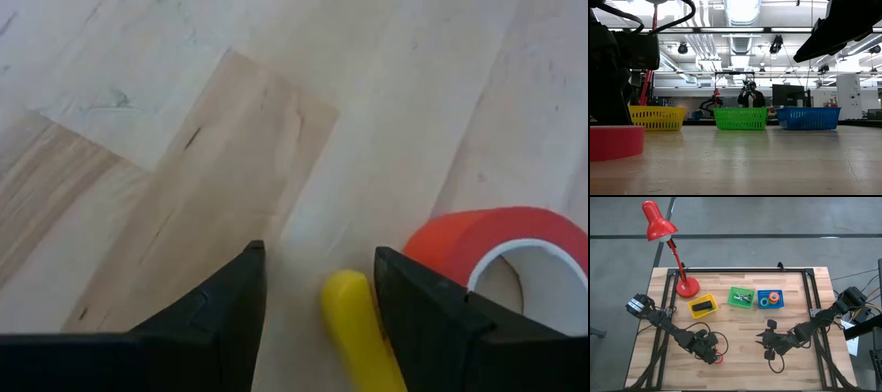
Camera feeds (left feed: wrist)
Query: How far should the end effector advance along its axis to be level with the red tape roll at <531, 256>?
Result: 1.6 centimetres.
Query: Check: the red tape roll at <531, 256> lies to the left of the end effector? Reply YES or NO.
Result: NO.
